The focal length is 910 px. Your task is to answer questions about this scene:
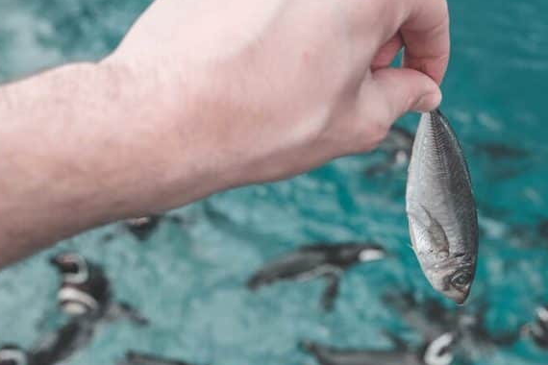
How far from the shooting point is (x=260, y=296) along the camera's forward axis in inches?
235

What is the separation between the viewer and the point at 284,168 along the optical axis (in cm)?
202

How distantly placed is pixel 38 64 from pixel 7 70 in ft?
0.83

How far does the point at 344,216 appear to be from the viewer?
651 centimetres

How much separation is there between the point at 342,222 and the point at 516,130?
169 cm

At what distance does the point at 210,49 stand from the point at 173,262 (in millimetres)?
4471

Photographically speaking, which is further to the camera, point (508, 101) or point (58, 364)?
point (508, 101)

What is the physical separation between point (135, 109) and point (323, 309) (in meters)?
4.21

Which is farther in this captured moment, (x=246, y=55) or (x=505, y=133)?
(x=505, y=133)

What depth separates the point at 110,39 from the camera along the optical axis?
7.89 m

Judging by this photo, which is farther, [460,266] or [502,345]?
[502,345]

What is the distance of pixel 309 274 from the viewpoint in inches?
233

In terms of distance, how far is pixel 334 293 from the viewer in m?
5.91

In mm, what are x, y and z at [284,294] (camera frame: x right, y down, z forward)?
(67, 738, 5975)

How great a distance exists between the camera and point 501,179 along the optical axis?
6.65 metres

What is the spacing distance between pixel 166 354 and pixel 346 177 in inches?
78.5

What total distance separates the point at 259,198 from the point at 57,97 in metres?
4.90

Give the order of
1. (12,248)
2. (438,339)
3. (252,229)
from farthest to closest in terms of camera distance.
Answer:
(252,229)
(438,339)
(12,248)

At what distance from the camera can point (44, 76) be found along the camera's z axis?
192 cm

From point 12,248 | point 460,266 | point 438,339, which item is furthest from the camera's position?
point 438,339

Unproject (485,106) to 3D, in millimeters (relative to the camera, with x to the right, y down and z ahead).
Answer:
(1711, -618, 7282)

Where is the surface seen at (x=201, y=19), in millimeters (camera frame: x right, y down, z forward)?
(-150, -339, 1919)

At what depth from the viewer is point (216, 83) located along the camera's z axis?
1.82 meters
